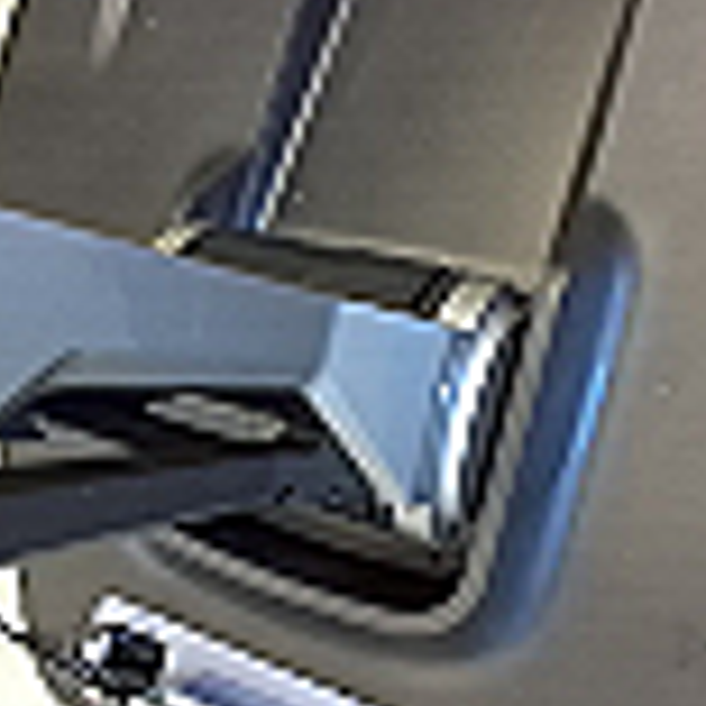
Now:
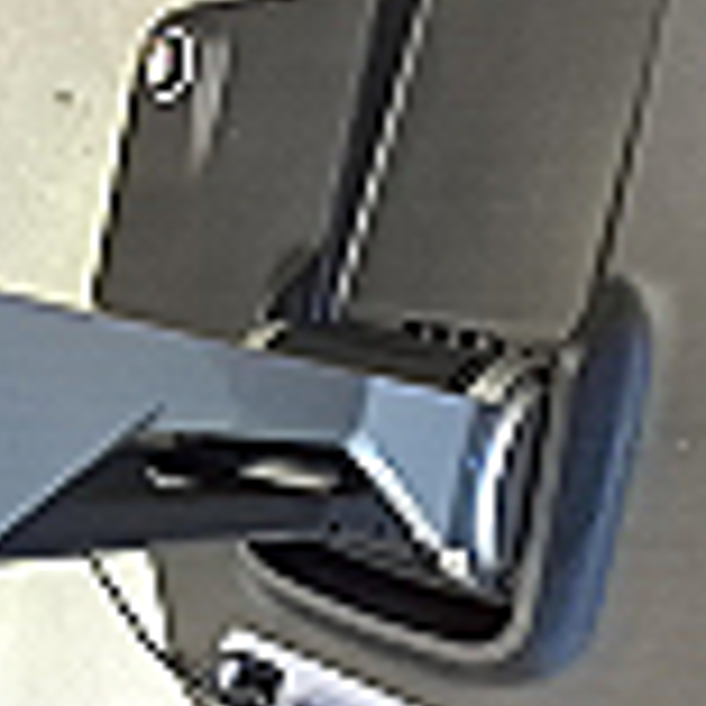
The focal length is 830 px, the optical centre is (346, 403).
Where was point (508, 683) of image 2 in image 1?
[447, 659]
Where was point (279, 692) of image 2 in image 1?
[161, 670]
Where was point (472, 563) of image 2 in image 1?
[434, 518]
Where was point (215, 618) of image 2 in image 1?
[85, 589]
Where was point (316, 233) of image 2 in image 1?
[244, 139]
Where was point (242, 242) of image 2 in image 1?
[153, 146]
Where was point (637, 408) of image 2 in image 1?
[616, 345]
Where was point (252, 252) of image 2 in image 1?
[164, 157]
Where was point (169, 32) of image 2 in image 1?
out of view
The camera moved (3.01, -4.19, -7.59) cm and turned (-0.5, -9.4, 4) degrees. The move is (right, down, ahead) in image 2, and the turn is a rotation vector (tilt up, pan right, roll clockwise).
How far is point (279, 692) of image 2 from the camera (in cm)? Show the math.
Match in image 1: (161, 670)
Lens distortion: small
With the camera's turn undone = (161, 670) rotated by (0.5, 9.4, -4) degrees = (319, 664)
Parallax in x = 319 − 279 = 40 px
Pixels from centre = 319 − 346 = -27 px
Depth = (focal length × move right − pixels from centre × move ahead) / parallax = (830 × 3.01 − (-27) × (-7.59)) / 40 = (2498.3 − 204.93) / 40 = 2293.37 / 40 = 57.3 cm
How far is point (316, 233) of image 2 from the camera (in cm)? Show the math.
Match in image 1: (244, 139)
Lens distortion: small
With the camera's turn undone = (244, 139) rotated by (0.5, 9.4, -4) degrees = (362, 136)
Parallax in y = 136 − 233 = -97 px
Pixels from centre = 136 − 403 = -267 px
Depth = (focal length × move down − pixels from centre × move ahead) / parallax = (830 × (-4.19) − (-267) × (-7.59)) / (-97) = (-3477.7 − 2026.53) / (-97) = -5504.23 / (-97) = 56.7 cm
